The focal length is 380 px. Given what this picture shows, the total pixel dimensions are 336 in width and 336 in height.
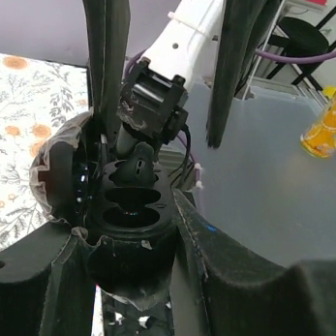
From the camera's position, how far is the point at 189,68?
0.427 meters

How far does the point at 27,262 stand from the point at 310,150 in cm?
70.9

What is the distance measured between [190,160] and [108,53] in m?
0.459

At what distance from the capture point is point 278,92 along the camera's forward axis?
0.872 metres

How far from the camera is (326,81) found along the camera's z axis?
2283 mm

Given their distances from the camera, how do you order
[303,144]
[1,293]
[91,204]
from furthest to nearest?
[303,144] → [91,204] → [1,293]

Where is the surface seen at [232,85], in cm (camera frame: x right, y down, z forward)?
(2.1, -2.7, 12.7)

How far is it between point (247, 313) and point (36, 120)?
1.763 ft

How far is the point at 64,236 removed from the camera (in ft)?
0.303

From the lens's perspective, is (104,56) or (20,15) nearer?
(104,56)

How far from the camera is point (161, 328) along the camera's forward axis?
0.388 metres

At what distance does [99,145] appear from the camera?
128mm

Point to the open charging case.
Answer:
(126, 213)

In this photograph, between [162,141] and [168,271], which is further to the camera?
[162,141]

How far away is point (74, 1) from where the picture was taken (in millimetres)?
633

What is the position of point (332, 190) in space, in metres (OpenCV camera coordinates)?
(0.277, 0.037, 0.667)

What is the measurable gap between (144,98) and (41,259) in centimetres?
36.4

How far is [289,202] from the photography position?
23.70 inches
